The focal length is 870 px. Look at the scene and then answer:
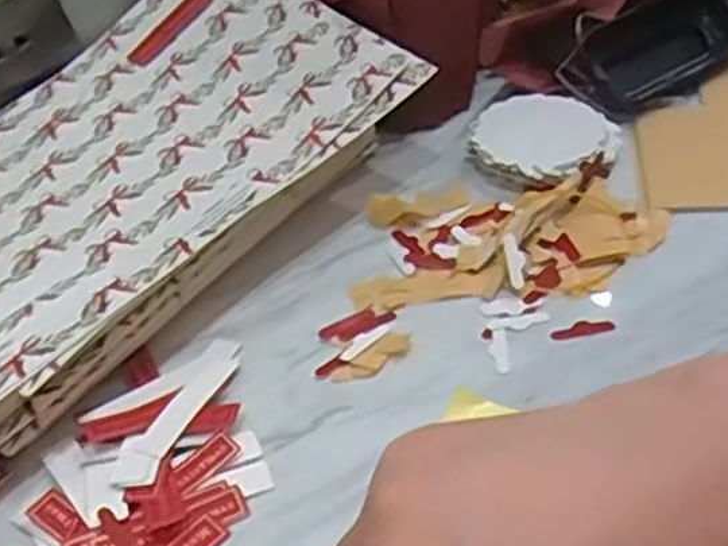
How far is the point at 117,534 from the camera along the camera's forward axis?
1.104 feet

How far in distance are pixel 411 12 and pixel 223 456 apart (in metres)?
0.257

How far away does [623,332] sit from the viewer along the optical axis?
0.384m

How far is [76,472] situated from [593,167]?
287 mm

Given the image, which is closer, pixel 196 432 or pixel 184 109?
pixel 196 432

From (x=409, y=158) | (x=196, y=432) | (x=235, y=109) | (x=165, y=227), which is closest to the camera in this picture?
(x=196, y=432)

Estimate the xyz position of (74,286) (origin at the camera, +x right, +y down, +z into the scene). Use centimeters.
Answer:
(-12.3, 0.7, 38.7)

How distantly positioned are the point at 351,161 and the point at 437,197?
57 mm

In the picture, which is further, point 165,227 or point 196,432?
point 165,227

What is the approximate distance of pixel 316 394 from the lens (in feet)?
1.260

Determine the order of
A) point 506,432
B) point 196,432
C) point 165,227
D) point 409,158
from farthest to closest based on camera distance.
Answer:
point 409,158 > point 165,227 > point 196,432 > point 506,432

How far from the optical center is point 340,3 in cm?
48.9

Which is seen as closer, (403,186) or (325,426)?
(325,426)

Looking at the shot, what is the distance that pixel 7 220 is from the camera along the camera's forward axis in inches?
16.99

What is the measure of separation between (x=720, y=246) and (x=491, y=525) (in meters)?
0.254

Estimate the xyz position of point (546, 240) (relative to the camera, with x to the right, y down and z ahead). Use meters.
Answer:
(0.091, -0.016, 0.428)

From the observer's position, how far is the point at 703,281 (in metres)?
0.400

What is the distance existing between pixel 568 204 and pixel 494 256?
5.6cm

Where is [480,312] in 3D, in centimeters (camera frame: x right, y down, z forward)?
(5.5, 1.9, 40.6)

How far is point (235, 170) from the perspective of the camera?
0.429 m

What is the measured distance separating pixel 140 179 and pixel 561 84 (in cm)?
24.0

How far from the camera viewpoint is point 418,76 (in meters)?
0.454

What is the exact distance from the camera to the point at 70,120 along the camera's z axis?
1.576 ft
